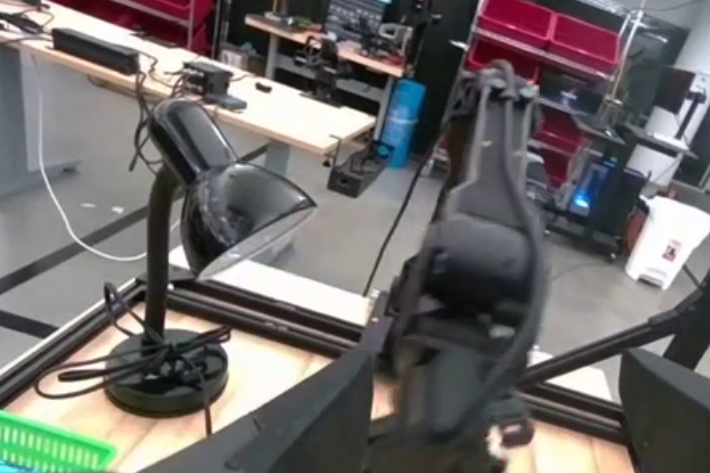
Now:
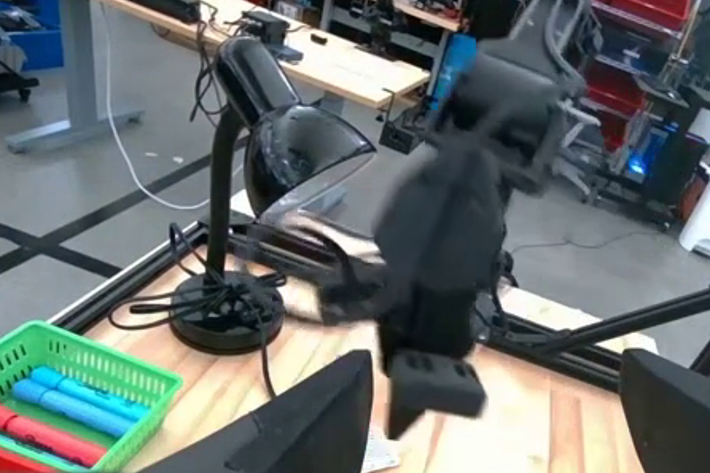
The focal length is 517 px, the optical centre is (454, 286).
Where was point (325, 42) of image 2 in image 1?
[269, 90]
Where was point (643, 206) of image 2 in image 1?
[590, 238]
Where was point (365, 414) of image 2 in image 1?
on the gripper
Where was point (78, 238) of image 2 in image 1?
[5, 296]
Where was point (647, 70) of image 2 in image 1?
[584, 110]
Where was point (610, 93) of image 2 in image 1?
[551, 132]
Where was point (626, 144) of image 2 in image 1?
[570, 179]
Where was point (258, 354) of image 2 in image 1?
[201, 414]
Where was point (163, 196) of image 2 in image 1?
[101, 248]
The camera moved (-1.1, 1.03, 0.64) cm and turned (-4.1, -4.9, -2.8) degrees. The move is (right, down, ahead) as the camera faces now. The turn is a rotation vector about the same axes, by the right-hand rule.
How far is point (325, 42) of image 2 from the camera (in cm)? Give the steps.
In image 1: (269, 90)
Lens distortion: small
With the camera's turn undone = (269, 90) rotated by (4.1, 4.9, 2.8) degrees = (323, 44)
Disparity in x = 323 - 325 = -2 px, too small to triangulate
Depth ≈ 221.2 cm
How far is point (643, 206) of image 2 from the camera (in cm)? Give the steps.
In image 1: (590, 238)
Lens distortion: small
With the camera's turn undone = (590, 238) rotated by (4.1, 4.9, 2.8) degrees = (643, 207)
Disparity in y = 207 - 206 = 1 px, too small to triangulate
Depth ≈ 405.4 cm
